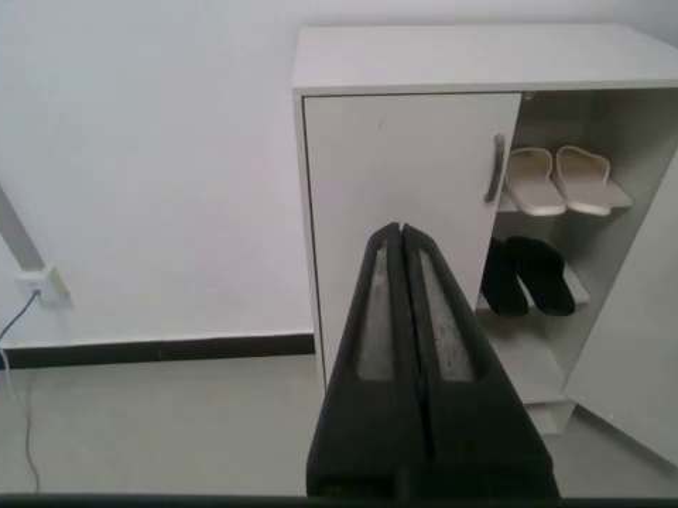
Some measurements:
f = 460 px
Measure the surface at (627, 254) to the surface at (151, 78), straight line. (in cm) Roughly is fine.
73 centimeters
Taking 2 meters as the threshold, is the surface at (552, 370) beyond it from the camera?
No
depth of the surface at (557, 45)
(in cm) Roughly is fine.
55 centimeters
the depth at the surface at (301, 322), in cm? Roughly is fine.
102 centimeters
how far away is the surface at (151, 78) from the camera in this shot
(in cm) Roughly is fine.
69 centimeters
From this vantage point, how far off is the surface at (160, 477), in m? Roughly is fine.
0.88 meters
